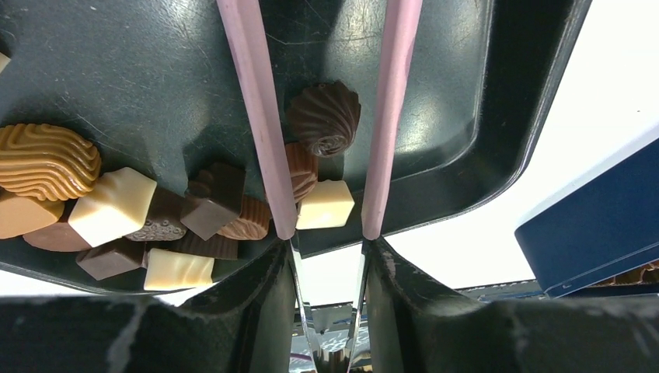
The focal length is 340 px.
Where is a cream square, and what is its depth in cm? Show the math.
Location: (177, 271)
Edge pixels: (147, 269), (211, 273)
Size in pixels = √((211 − 147)² + (273 − 269)²) = 64 px
Real size ≈ 3.5 cm
Depth = focal length × real size / size in pixels = 340 × 3.5 / 64 = 18.6 cm
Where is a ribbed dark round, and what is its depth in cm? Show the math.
Location: (323, 112)
Edge pixels: (299, 140), (357, 94)
Size in pixels = √((357 − 299)² + (140 − 94)²) = 74 px
Real size ≈ 2.9 cm
Depth = focal length × real size / size in pixels = 340 × 2.9 / 74 = 13.3 cm
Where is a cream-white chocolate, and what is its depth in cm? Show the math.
Location: (108, 214)
Edge pixels: (95, 186), (138, 228)
Size in pixels = √((138 − 95)² + (228 − 186)²) = 60 px
Real size ≈ 2.4 cm
Depth = focal length × real size / size in pixels = 340 × 2.4 / 60 = 13.6 cm
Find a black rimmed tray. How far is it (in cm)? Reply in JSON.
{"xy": [120, 73], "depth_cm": 10.8}
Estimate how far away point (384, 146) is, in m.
0.099
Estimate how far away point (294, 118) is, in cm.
12.9
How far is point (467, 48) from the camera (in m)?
0.123
